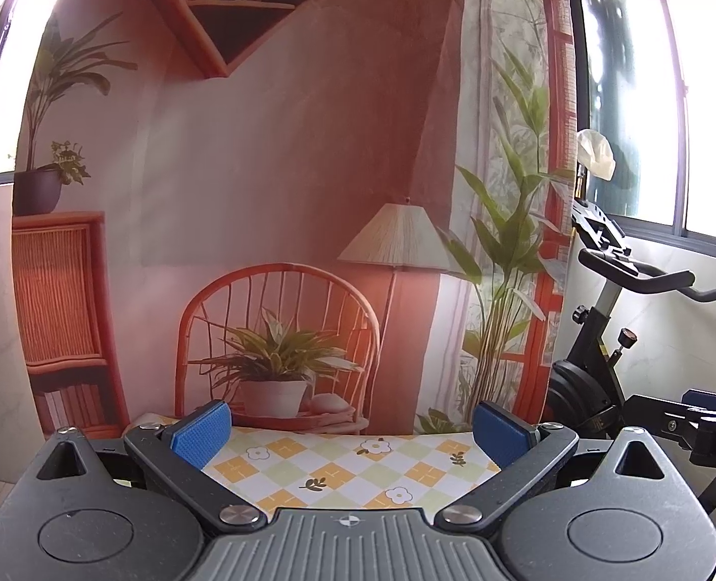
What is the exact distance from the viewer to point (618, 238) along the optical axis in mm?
931

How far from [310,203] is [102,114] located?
16.95 inches

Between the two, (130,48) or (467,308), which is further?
(467,308)

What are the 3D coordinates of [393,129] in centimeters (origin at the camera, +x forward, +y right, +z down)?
(68.8, 6.9, -31.3)

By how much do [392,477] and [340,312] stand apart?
13.20 inches

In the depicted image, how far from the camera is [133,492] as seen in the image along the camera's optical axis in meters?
0.06

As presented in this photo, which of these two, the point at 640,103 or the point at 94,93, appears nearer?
the point at 94,93

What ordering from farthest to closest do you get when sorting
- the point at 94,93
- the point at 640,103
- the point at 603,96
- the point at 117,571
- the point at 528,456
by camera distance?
1. the point at 603,96
2. the point at 640,103
3. the point at 94,93
4. the point at 528,456
5. the point at 117,571

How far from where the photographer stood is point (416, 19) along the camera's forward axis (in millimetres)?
641

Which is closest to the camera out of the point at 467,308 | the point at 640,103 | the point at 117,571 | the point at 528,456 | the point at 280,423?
the point at 117,571

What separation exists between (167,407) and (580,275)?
1.40m

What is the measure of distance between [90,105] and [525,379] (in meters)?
1.17

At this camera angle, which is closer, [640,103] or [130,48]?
[130,48]

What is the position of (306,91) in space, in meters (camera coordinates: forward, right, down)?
(0.618, -0.090, -0.366)

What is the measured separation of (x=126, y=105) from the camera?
0.51 metres

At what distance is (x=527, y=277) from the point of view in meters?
0.87

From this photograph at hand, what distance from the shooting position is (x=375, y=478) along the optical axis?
58.7 centimetres

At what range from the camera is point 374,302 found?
768 mm

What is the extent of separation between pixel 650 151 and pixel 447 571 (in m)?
1.66

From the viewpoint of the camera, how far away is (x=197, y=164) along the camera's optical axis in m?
0.59

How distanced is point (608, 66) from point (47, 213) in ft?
6.72

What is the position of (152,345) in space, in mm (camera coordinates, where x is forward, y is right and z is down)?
(650, -398, 101)

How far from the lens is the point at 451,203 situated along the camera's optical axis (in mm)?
764
